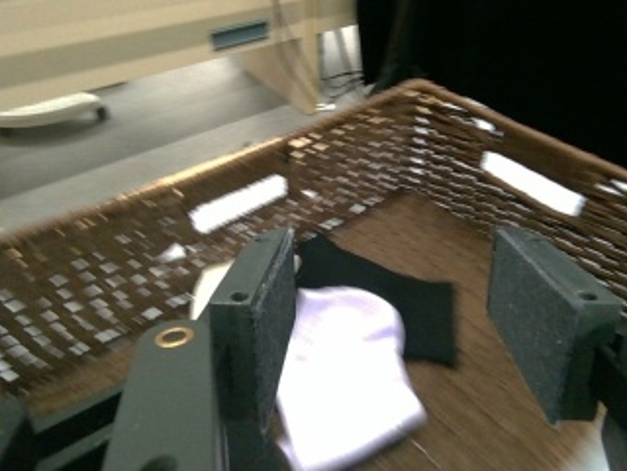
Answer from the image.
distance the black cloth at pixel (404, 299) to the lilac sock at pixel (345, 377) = 89 mm
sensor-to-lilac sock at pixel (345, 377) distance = 265 mm
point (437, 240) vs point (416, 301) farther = point (437, 240)
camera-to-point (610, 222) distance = 280 mm
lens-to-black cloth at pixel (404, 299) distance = 327 mm
